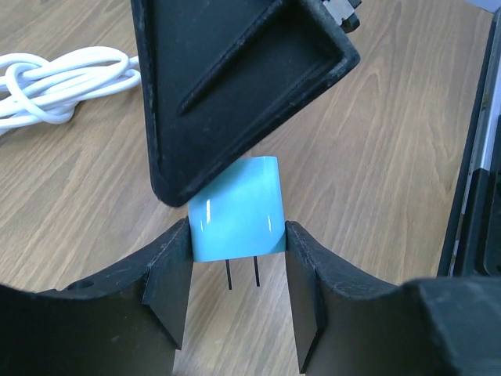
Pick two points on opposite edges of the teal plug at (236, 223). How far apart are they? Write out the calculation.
Real span ~ 4.0 cm
Opposite edges: (190, 229), (284, 218)
Apparent span = sqrt((284 - 190)**2 + (229 - 218)**2) = 95 px
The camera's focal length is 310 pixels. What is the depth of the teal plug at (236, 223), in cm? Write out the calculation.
Depth = focal length * real span / apparent span = 310 * 4.0 / 95 = 13.1 cm
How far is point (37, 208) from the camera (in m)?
0.237
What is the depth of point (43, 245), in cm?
22.8
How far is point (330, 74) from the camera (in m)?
0.081
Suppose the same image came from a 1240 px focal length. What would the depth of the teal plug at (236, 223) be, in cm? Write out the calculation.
Depth = focal length * real span / apparent span = 1240 * 4.0 / 95 = 52.2 cm
